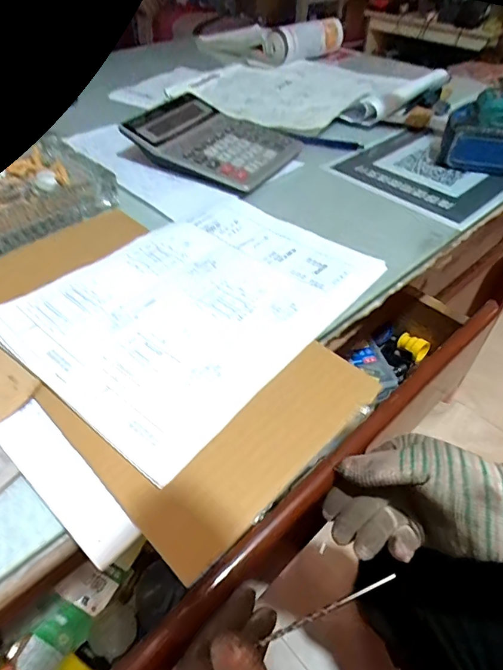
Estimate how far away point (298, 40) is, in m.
0.848
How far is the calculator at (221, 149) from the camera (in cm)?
57.1
